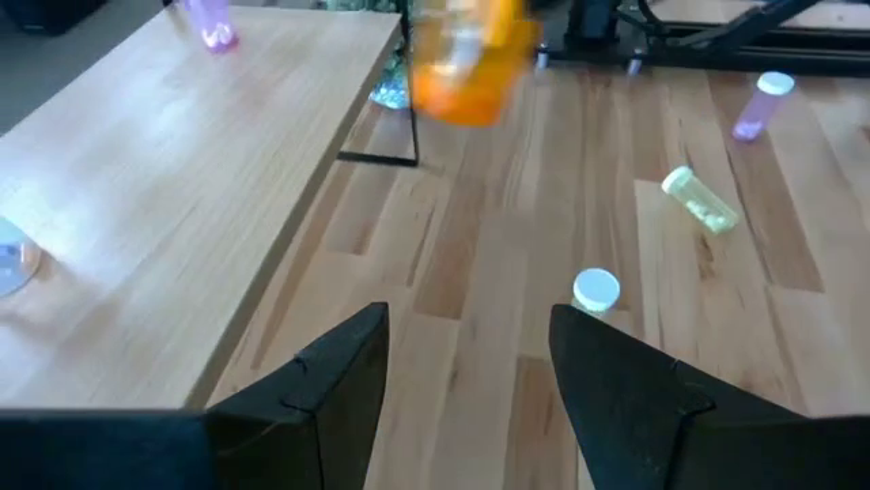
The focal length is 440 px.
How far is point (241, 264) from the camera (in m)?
0.190
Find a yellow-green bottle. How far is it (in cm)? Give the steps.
Location: (708, 208)
Edges: (670, 173), (728, 229)
Span in pixels = √((728 − 670)² + (229 − 173)²) = 81 px
Real span ≈ 6.5 cm
Distance = focal length × real span ÷ span in pixels = 440 × 6.5 ÷ 81 = 35.3 cm
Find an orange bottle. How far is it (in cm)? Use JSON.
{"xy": [476, 34], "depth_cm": 12.4}
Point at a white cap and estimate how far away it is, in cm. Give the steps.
Location: (596, 285)
Edges: (574, 289), (619, 289)
Span in pixels = 619 − 574 = 45 px
Real span ≈ 2.7 cm
Distance = focal length × real span ÷ span in pixels = 440 × 2.7 ÷ 45 = 26.4 cm
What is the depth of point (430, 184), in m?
0.422
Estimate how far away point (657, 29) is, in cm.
51.7
